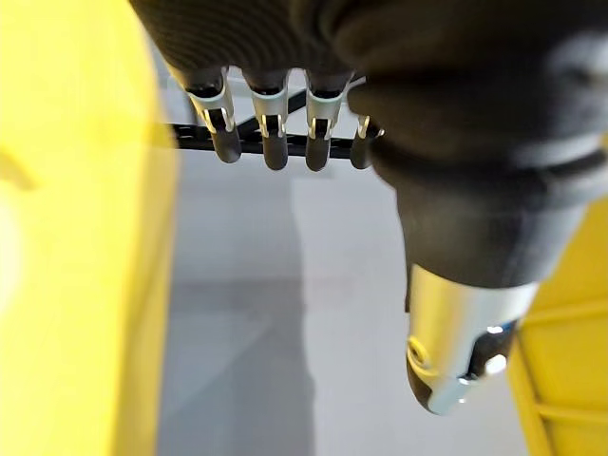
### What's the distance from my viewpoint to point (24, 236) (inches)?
Roughly 6.1in

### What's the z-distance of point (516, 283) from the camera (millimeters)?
Roughly 69mm

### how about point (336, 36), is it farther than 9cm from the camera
No

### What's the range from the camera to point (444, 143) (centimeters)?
Roughly 6.1cm

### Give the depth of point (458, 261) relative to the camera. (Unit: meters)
Roughly 0.071m

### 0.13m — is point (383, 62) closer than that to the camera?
Yes

